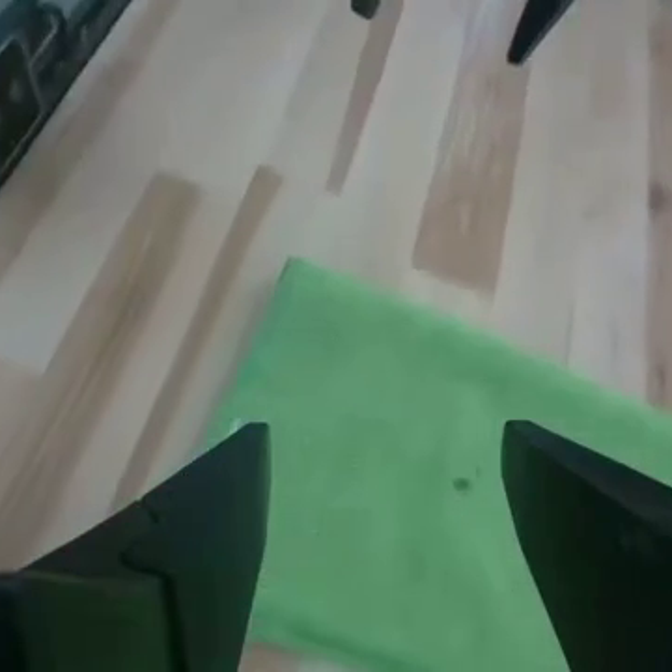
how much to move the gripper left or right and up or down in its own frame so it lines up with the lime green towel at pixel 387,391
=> Right by 1.5 cm and down by 5.8 cm.
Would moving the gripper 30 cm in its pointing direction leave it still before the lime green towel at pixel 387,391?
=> No.
